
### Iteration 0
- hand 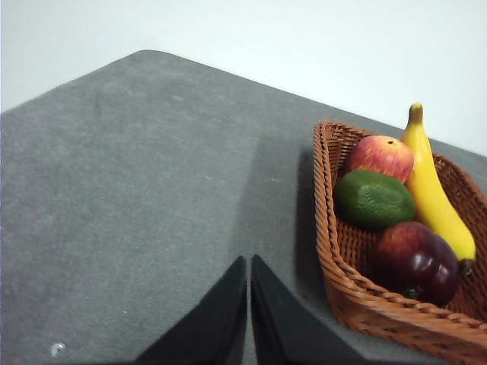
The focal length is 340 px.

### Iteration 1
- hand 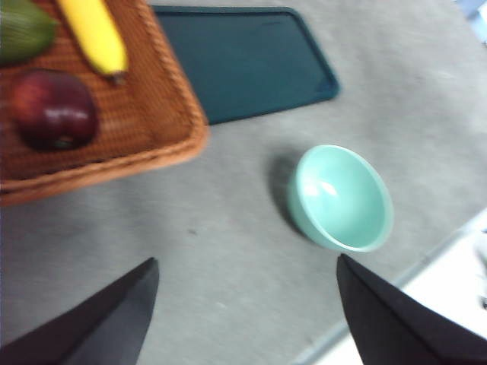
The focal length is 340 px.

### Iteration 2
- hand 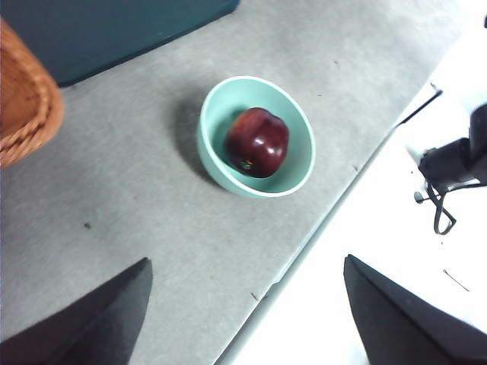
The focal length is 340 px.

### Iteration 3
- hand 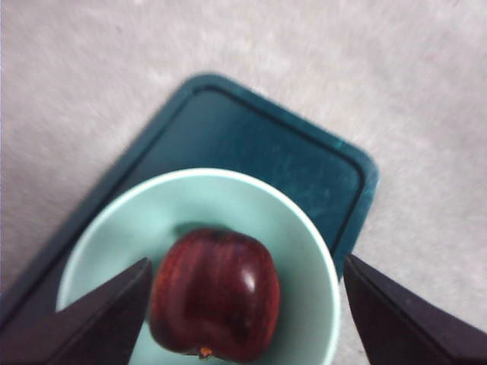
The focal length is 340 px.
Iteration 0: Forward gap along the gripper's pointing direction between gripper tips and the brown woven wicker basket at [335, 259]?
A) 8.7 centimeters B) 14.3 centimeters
A) 8.7 centimeters
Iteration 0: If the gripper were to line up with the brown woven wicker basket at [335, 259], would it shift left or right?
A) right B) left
A) right
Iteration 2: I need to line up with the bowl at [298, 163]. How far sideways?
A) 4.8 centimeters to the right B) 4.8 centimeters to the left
A) 4.8 centimeters to the right
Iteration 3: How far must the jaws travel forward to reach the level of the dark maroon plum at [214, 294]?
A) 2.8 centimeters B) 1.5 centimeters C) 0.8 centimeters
A) 2.8 centimeters
